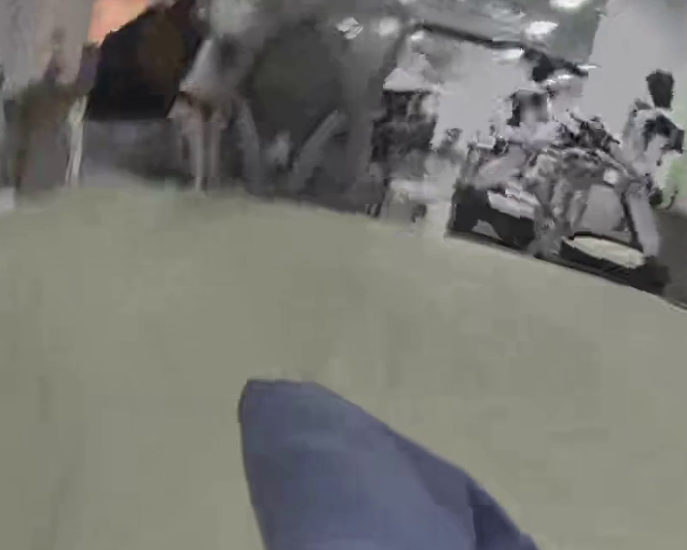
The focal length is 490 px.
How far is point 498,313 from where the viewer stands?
65.2 cm

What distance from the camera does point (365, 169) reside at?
1.342m

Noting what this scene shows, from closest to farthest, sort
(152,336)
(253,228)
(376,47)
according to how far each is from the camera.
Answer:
1. (152,336)
2. (253,228)
3. (376,47)

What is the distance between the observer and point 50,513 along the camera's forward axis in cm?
22.8

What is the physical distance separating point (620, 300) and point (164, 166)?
1.375 metres

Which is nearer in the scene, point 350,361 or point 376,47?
point 350,361

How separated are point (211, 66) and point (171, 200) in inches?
15.19

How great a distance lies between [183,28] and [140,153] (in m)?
0.422

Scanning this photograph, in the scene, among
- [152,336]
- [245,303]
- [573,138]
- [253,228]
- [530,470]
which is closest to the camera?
[530,470]

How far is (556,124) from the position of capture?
3.345 m

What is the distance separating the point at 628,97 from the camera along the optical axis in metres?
4.947

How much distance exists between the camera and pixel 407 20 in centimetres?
107.7

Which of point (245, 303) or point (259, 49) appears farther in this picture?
point (259, 49)

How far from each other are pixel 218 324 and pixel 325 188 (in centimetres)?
88.5

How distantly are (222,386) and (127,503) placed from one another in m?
0.143

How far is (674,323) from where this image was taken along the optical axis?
0.805m

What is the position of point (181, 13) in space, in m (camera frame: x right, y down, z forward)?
(-0.533, -0.866, 1.423)

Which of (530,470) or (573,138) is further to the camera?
(573,138)

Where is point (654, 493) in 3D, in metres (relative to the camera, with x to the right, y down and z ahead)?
(0.249, 0.164, 0.304)

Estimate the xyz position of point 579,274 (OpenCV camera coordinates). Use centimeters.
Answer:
(52.3, -1.9, 101.2)

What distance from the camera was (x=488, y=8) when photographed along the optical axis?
6.623 metres

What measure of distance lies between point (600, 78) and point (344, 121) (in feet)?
17.149

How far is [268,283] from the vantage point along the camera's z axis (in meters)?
0.628
